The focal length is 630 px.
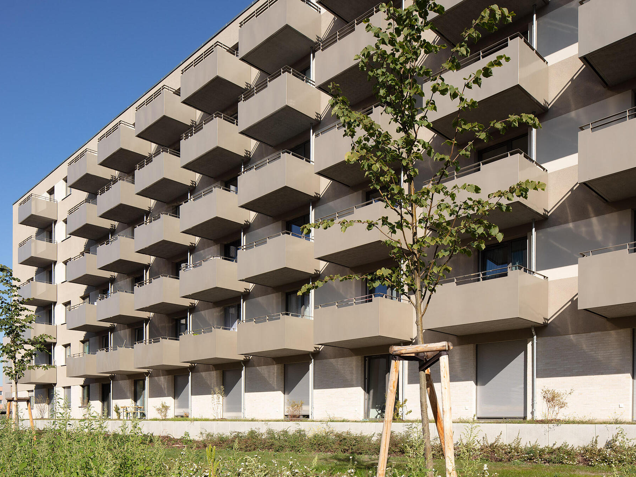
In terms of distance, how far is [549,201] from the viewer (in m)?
19.3

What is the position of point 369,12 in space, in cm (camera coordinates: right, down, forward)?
(206, -900, 2500)

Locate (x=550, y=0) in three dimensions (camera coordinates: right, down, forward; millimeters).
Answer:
(7414, -7584, 20036)

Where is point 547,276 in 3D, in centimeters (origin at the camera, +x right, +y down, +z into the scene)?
(691, 115, 1896)

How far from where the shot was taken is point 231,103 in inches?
1277

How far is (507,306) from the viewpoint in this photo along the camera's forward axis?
17.7 meters

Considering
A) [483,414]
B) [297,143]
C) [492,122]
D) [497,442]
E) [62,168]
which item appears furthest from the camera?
[62,168]

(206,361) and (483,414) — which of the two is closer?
(483,414)

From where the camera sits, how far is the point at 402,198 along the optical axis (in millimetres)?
9454

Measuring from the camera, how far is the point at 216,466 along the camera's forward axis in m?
8.41

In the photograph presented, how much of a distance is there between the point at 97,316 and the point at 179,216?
1007 centimetres

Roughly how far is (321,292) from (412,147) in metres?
16.8

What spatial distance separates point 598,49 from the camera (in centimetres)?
1686

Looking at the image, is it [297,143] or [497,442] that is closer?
[497,442]

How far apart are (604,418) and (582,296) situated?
11.5ft

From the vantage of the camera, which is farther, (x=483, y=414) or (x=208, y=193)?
(x=208, y=193)

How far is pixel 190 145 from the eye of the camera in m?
31.9

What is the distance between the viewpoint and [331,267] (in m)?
25.9

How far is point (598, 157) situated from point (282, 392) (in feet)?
54.7

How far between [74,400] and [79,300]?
23.1 ft

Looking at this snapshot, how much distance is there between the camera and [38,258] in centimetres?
4933

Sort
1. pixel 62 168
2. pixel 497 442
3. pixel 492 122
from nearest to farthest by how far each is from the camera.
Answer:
1. pixel 492 122
2. pixel 497 442
3. pixel 62 168

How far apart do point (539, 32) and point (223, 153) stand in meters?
15.9
